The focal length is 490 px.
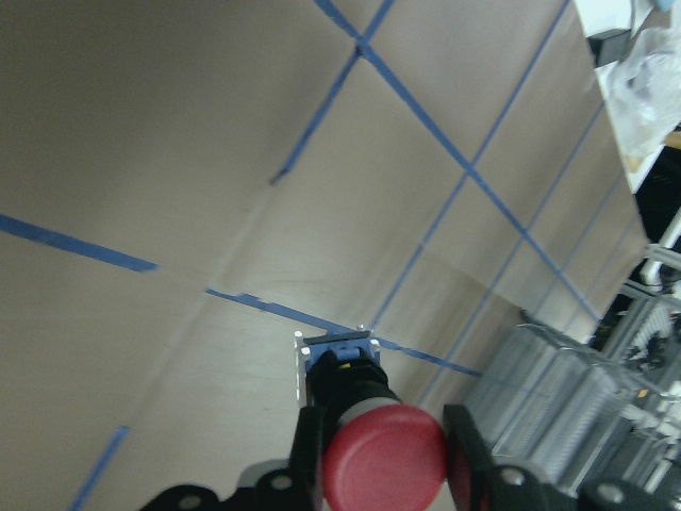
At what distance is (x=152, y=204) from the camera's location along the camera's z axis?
0.379m

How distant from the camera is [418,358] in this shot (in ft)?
2.650

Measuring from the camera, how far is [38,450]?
1.357 feet

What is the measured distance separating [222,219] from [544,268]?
797mm

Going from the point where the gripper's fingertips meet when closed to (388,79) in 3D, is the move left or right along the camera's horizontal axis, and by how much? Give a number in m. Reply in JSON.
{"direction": "right", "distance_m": 0.031}

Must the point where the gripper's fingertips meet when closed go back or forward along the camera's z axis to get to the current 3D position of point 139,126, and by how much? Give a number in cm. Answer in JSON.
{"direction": "forward", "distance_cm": 18.3}

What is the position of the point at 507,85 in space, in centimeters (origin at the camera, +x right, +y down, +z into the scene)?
(21.3, -22.2, 64.7)

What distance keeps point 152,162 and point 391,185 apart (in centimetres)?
29.4

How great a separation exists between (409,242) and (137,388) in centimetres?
37.5

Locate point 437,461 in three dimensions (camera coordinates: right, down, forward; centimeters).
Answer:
(2.6, 5.8, 13.9)

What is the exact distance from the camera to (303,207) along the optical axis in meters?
0.497

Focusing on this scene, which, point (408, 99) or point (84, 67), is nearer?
point (84, 67)

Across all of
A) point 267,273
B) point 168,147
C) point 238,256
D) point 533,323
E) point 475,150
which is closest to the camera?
point 168,147

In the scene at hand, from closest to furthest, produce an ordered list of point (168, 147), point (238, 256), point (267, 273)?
point (168, 147) → point (238, 256) → point (267, 273)

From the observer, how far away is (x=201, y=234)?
1.391 feet

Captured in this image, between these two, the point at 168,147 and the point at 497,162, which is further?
the point at 497,162

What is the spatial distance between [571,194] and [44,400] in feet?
3.007

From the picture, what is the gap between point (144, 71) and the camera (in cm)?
32.9

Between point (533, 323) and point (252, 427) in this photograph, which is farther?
point (533, 323)

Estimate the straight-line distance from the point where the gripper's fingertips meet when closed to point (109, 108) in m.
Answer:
0.281

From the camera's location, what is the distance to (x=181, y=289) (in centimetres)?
43.7

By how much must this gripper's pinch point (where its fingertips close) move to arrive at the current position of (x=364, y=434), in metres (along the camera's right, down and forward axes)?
(-0.007, -0.009, -0.025)

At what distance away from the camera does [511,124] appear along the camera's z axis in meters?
0.695

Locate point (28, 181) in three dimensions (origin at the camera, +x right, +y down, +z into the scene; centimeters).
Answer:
(-20.1, -4.6, 31.1)

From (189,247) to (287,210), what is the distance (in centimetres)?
10.5

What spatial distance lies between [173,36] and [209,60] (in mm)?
30

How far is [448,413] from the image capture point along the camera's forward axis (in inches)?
5.85
